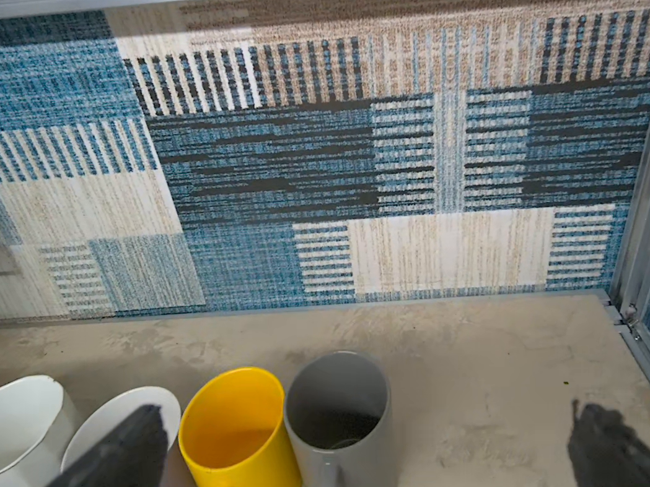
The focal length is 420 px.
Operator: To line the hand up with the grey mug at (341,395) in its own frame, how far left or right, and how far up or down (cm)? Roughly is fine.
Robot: 2 centimetres left, 22 centimetres down
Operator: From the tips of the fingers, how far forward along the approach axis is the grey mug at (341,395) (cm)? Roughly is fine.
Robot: around 19 centimetres
